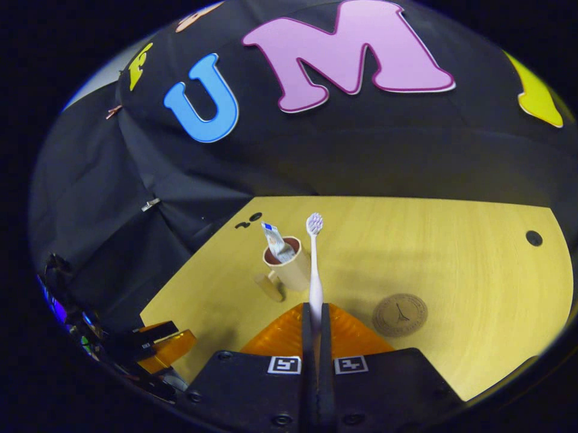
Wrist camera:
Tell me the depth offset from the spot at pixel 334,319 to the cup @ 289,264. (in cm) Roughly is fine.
19
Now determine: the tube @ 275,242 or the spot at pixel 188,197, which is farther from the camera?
spot at pixel 188,197
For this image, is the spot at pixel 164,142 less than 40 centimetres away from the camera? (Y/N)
N
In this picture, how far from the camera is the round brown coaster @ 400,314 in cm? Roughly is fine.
22
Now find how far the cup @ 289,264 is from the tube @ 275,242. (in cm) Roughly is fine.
5
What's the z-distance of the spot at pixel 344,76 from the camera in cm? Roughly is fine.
26
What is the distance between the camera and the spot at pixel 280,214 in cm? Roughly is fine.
61
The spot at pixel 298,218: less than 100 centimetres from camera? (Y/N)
Y
